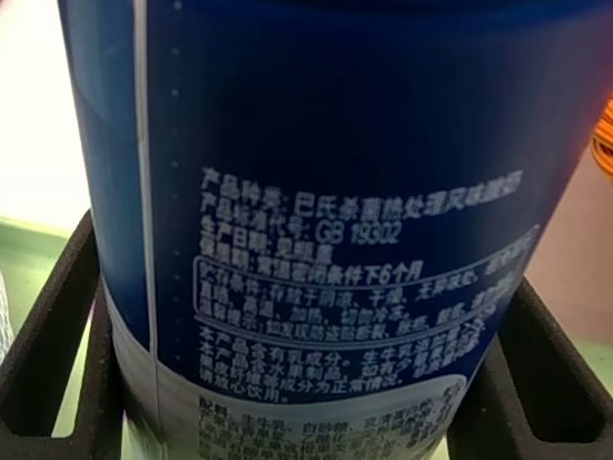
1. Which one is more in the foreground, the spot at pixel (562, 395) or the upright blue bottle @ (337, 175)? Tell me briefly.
The upright blue bottle @ (337, 175), I think.
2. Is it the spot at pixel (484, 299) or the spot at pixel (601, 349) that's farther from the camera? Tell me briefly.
the spot at pixel (601, 349)
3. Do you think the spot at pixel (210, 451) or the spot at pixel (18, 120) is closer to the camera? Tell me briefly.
The spot at pixel (210, 451) is closer to the camera.
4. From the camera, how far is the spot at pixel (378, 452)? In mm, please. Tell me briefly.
The depth is 87 mm.
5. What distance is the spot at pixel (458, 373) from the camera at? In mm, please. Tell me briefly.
Looks like 84 mm.
